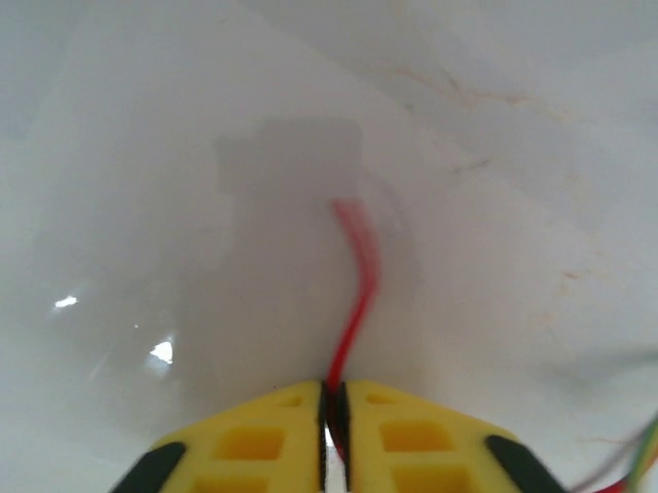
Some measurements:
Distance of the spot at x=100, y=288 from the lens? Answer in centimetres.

7.9 cm

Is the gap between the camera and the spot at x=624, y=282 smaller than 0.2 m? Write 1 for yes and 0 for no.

1

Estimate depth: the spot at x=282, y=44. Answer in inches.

2.9 in

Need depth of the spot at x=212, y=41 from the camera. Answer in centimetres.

7.2 cm

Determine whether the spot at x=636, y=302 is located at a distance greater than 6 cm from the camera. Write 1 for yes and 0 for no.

1

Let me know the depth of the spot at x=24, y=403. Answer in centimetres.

8.2 cm

